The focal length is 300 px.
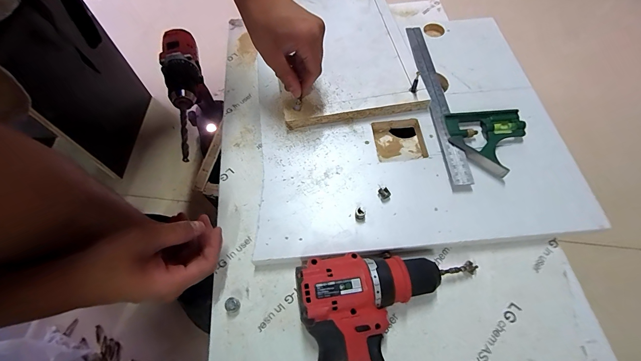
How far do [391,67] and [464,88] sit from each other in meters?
0.11

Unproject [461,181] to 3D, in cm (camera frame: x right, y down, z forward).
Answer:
(16.9, 0.1, 36.2)

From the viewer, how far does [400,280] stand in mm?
300

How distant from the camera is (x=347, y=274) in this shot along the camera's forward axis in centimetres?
29.2

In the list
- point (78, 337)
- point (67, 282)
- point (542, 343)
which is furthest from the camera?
point (78, 337)

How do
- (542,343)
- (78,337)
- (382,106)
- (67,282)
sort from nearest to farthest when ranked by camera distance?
1. (67,282)
2. (542,343)
3. (382,106)
4. (78,337)

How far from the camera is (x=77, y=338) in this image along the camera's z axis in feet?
1.66

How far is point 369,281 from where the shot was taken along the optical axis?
0.949 feet

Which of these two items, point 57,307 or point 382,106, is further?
point 382,106

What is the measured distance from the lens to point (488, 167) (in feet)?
1.22

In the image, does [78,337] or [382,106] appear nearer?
[382,106]

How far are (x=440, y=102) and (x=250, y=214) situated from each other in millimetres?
302

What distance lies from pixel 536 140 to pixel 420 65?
0.19m

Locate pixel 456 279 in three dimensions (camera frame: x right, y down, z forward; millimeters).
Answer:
(153, 112, 341)

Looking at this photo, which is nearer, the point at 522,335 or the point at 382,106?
the point at 522,335

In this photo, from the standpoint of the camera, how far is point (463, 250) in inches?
13.83

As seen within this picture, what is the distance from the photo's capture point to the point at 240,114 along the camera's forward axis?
0.47 m

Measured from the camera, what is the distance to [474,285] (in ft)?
1.11

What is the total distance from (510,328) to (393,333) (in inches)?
4.79

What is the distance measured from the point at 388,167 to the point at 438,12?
1.172ft

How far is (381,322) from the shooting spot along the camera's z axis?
11.38 inches

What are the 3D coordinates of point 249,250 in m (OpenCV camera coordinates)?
(-0.086, 0.085, 0.365)

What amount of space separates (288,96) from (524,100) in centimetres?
32.8
